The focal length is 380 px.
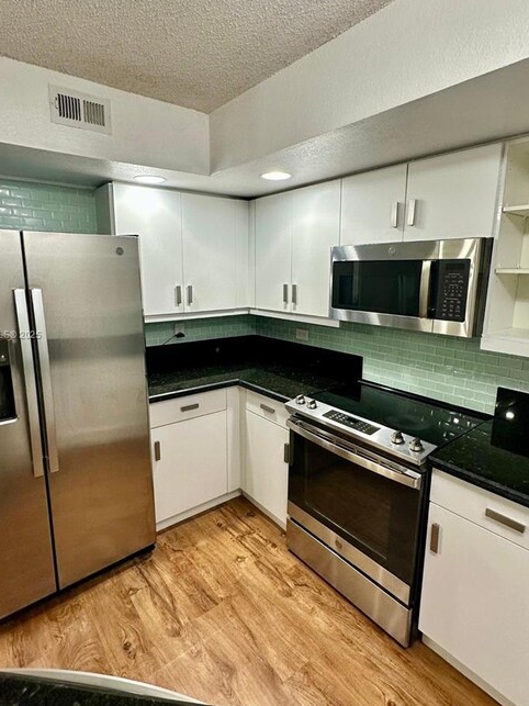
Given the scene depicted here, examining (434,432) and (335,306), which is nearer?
(434,432)

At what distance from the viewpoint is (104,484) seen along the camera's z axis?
2016 mm

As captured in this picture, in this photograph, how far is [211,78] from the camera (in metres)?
1.66

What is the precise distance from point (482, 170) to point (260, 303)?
1524 mm

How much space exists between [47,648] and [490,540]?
1.92m

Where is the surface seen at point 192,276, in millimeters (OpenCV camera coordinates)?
(-478, -514, 2485)

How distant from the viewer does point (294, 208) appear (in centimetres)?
239

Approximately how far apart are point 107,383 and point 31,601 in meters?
1.10

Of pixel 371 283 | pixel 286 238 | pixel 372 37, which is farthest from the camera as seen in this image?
pixel 286 238

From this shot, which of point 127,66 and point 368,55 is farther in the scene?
point 127,66

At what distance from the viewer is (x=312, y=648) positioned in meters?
1.79

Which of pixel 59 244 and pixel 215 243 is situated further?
pixel 215 243

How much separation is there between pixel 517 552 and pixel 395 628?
0.75 m

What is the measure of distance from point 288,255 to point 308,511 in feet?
5.04

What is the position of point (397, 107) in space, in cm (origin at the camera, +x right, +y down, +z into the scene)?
(43, -81, 124)

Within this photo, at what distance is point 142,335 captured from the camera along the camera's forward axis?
1.99 m

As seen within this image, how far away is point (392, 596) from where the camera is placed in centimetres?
180

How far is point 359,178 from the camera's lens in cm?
201

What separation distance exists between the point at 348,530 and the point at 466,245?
4.71 feet

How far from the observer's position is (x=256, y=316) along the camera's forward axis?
3.24 metres

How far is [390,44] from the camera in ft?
4.03

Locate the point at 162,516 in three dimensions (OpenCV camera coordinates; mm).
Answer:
(-636, 1006, 2407)

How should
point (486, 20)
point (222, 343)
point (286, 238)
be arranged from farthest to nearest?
1. point (222, 343)
2. point (286, 238)
3. point (486, 20)
